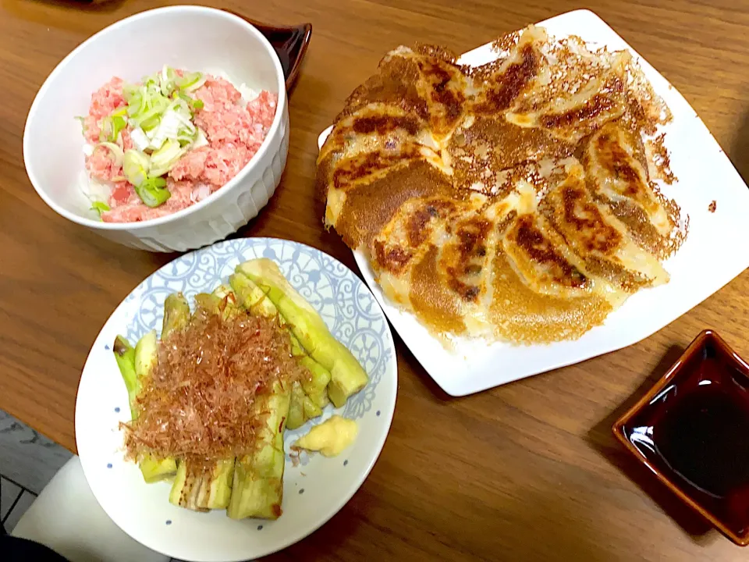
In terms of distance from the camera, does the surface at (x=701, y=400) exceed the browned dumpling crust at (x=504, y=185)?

no

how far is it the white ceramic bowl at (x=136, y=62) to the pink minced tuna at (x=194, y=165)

Around 9.8 cm.

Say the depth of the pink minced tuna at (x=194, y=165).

The depth is 42.8 cm.

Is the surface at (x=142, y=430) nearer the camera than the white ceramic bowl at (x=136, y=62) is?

yes

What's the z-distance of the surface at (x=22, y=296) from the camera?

Roughly 47.4 cm.

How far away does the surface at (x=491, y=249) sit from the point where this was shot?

The depth is 43.8 cm.

